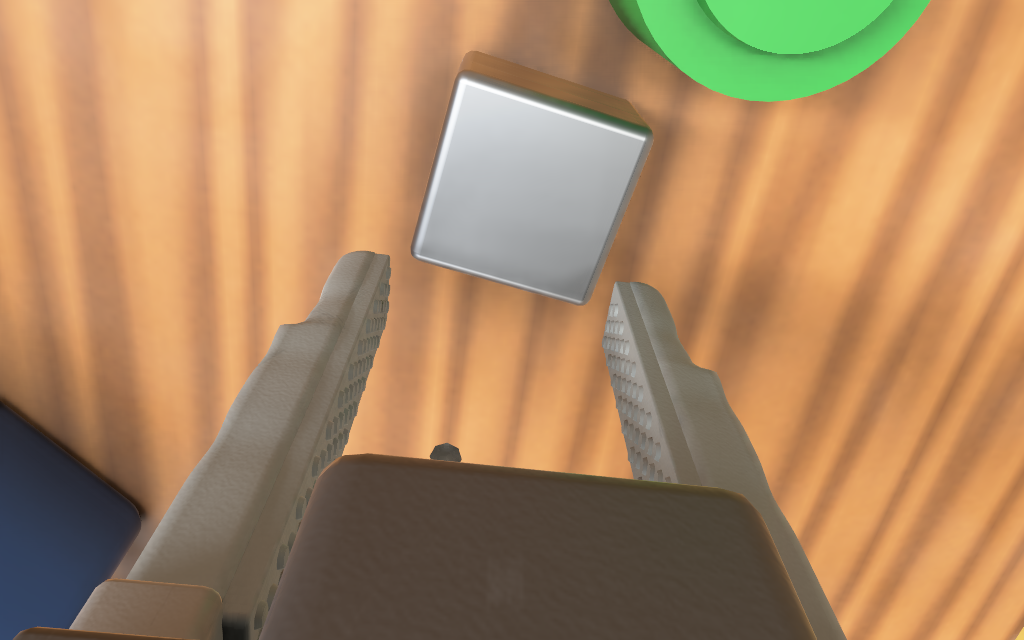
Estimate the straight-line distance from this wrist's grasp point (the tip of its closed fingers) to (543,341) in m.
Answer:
0.07

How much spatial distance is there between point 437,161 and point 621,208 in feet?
0.15

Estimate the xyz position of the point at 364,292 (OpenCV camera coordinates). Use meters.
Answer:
(-0.029, -0.005, 0.144)

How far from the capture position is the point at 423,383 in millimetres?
240

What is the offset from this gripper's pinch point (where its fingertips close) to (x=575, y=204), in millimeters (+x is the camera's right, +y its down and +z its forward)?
(18, -23, 4)

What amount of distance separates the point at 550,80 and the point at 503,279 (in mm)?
52

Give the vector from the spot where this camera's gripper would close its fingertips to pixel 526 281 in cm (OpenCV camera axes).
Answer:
(0.7, -0.5, 1.3)

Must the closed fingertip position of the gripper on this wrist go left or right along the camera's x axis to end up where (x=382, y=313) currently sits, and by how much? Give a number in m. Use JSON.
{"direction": "left", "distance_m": 0.026}

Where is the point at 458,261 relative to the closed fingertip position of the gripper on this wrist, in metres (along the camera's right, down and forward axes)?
(-0.010, -0.010, 0.011)

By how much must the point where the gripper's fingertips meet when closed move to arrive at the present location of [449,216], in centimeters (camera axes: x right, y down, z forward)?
(-1.2, -2.0, 0.5)

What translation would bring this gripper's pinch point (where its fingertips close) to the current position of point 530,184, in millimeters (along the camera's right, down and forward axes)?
(7, -27, 2)

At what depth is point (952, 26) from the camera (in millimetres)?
190

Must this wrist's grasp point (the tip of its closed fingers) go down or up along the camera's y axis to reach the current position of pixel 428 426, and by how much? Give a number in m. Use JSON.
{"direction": "down", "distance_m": 0.041}

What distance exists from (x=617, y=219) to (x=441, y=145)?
0.04 metres

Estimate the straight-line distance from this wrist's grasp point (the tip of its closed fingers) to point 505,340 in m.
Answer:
0.07

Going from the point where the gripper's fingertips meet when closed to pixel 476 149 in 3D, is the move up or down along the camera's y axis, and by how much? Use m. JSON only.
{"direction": "up", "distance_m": 0.035}

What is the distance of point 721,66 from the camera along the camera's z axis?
0.14 meters

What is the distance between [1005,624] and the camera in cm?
29.4

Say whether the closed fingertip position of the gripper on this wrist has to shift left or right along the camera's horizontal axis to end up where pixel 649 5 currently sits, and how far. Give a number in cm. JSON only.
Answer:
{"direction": "right", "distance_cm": 2.9}

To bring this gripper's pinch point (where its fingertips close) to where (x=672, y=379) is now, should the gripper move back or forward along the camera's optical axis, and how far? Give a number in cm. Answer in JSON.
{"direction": "back", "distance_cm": 4.1}
